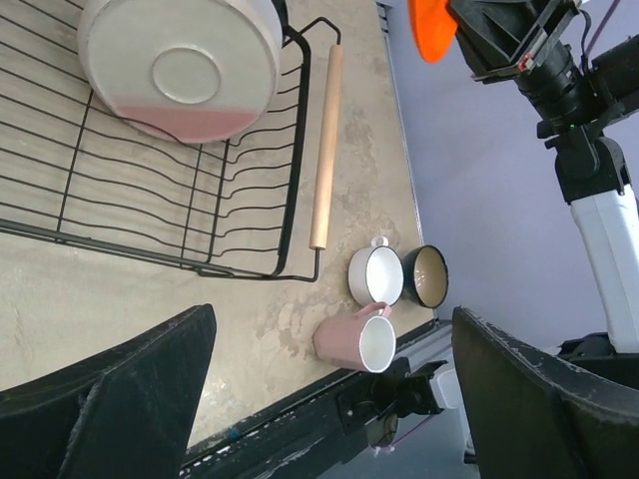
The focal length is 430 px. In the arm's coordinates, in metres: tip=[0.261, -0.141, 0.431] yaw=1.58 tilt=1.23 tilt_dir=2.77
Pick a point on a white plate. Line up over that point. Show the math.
White plate: pixel (178, 55)
Spot straight below the gripper: (41, 328)
Offset right in the image ≈ 0.055 m
Offset up in the image ≈ 0.281 m
Image right, in the arm's axes = (cos(yaw), sin(yaw)) = (cos(1.58), sin(1.58)) = (-0.009, 1.000)
Image up, in the arm's axes = (-sin(yaw), cos(yaw)) = (-1.000, -0.009)
Move = offset right × image right + offset up × image up = 0.055 × (-0.009, 1.000) + 0.281 × (-1.000, -0.009) = (-0.281, 0.052) m
New position = tip + move = (0.261, -0.141) + (-0.281, 0.052) = (-0.020, -0.089) m
Distance to move = √((-0.281)² + 0.052²) = 0.286 m
Already lined up (within 0.02 m)? 0.286 ≥ 0.02, so no
